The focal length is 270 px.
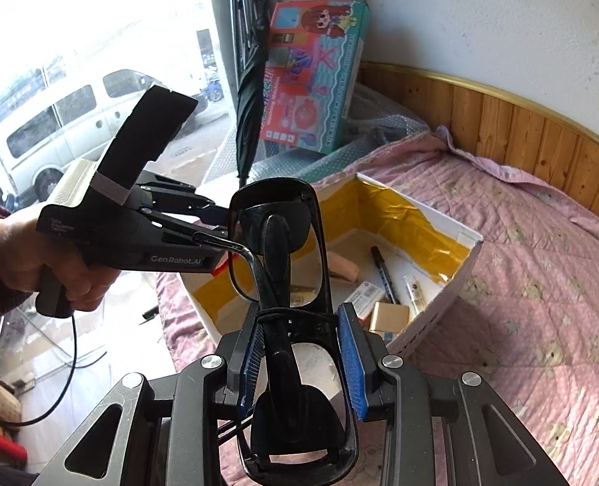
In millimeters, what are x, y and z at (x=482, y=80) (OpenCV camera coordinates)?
(458, -405, 464)

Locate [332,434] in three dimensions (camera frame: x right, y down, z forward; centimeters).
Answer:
(1.4, 8.4, 9.5)

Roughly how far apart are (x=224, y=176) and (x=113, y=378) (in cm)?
131.1

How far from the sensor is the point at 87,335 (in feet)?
4.41

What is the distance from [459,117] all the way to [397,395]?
0.77m

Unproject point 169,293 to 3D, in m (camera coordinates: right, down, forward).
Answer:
(-0.229, 0.089, 0.429)

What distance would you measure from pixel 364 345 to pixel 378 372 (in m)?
0.01

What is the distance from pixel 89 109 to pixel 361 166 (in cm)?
415.7

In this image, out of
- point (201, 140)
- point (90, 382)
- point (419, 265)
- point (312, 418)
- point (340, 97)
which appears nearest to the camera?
point (312, 418)

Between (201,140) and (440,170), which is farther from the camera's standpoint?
(201,140)

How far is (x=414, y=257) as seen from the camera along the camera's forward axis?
394 millimetres

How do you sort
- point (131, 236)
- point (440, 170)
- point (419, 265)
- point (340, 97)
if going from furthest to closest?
1. point (340, 97)
2. point (440, 170)
3. point (419, 265)
4. point (131, 236)

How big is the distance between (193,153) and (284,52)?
3.32 meters

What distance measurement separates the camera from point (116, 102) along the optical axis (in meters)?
2.87

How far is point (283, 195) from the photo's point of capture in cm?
13.9

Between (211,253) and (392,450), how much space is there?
0.476 ft

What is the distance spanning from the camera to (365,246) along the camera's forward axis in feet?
1.49

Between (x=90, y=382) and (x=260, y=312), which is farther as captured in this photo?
(x=90, y=382)

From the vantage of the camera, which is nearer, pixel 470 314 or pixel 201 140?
pixel 470 314

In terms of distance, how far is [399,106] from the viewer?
67.6 centimetres

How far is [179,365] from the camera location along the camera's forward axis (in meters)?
0.33

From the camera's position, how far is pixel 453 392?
0.07 meters

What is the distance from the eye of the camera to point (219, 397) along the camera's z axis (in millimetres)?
67
